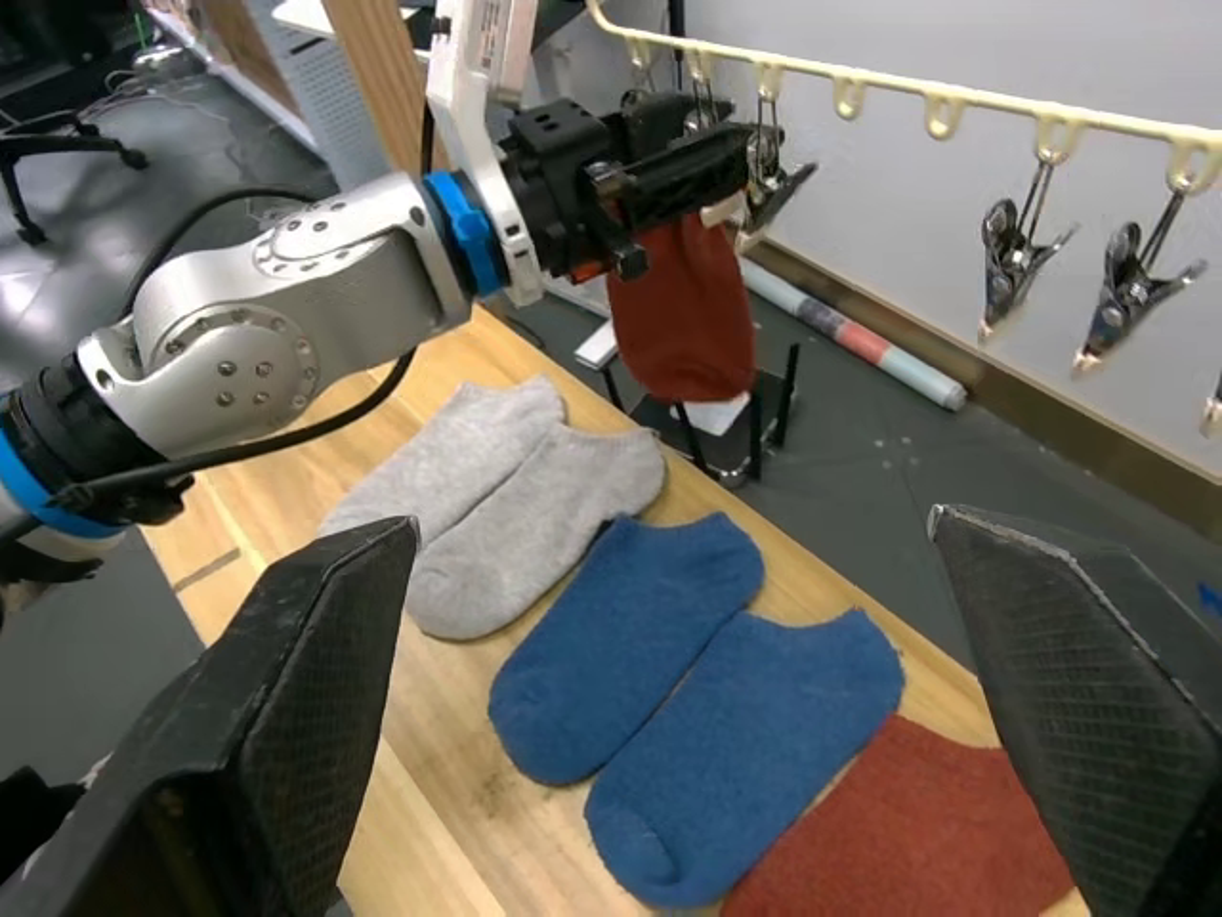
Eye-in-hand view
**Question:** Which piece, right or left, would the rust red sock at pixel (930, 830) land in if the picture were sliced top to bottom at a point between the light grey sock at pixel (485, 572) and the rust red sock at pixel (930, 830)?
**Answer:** right

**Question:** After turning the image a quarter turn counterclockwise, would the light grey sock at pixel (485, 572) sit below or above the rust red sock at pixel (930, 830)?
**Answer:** below

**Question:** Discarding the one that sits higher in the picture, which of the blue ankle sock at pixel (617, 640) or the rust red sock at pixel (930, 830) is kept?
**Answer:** the rust red sock

